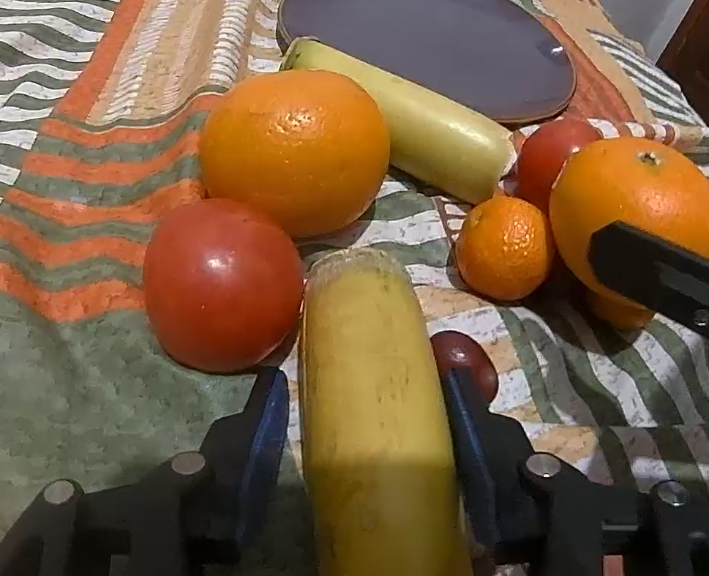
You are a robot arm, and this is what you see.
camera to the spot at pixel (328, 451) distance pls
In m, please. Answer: That's 0.094 metres.
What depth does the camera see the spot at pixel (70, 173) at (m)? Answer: About 0.165 metres.
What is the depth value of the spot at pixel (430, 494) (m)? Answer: It's 0.084 metres away.
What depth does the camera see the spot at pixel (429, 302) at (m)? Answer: Roughly 0.150 metres.
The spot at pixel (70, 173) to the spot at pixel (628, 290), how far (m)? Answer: That's roughly 0.212 metres.
